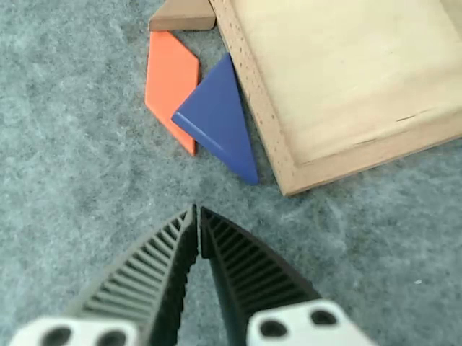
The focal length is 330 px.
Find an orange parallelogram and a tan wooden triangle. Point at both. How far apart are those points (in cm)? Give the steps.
Orange parallelogram: pixel (171, 82), depth ~ 14.9 cm
Tan wooden triangle: pixel (184, 16), depth ~ 15.2 cm
Offset in the image plane ~ 3.2 cm
Depth offset = 15.2 - 14.9 = 0.3 cm
Straight-line distance = sqrt(offset in the image plane**2 + depth offset**2) = sqrt(3.2**2 + 0.3**2) = 3.2 cm
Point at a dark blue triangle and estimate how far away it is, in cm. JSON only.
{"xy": [220, 119], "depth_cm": 13.7}
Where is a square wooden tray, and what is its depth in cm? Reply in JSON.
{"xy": [261, 108], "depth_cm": 13.8}
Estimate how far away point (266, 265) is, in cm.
9.3
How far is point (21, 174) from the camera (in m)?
0.144
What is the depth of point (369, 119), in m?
0.139
